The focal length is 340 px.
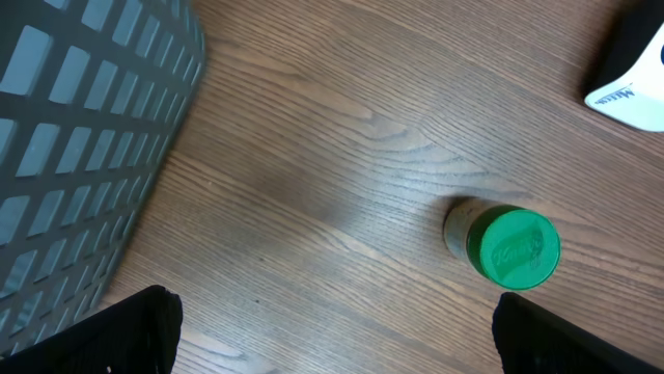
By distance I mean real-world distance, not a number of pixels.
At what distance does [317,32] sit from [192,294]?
295 mm

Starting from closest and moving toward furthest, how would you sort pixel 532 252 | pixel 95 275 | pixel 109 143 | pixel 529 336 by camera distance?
pixel 529 336
pixel 109 143
pixel 532 252
pixel 95 275

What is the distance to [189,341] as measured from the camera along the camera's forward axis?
0.352 metres

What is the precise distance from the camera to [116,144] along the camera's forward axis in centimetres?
21.8

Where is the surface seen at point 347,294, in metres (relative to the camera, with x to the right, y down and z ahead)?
(0.014, 0.111, 0.351)

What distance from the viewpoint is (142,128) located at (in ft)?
0.803

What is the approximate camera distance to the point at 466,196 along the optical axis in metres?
0.346

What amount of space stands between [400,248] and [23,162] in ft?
0.976

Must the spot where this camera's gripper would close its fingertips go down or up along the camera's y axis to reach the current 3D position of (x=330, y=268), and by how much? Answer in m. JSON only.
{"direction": "down", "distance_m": 0.049}

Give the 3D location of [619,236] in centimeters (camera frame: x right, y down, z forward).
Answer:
(30.1, 5.1, 35.1)

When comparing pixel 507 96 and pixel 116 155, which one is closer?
pixel 116 155

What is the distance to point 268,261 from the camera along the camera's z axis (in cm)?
34.7

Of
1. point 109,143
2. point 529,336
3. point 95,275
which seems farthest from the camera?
point 95,275

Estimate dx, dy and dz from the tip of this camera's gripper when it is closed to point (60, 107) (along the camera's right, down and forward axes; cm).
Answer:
(-12.4, -7.1, 5.8)

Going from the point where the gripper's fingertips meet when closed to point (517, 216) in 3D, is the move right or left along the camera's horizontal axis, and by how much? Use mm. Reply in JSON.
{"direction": "right", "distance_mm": 144}

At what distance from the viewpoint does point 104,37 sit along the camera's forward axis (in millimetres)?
161

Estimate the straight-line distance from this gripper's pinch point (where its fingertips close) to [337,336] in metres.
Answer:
0.286

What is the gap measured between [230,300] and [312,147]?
180 millimetres

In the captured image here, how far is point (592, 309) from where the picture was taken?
0.356m

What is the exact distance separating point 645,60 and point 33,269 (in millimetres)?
457

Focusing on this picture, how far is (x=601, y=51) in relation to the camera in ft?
1.106

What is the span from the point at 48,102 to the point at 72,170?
0.052 metres

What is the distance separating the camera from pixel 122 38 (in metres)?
0.175

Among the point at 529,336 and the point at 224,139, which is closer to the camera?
the point at 529,336

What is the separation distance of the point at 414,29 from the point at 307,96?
12.5 cm

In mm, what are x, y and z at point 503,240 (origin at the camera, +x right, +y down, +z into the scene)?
(133, 41, 262)

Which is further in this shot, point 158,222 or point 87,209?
point 158,222
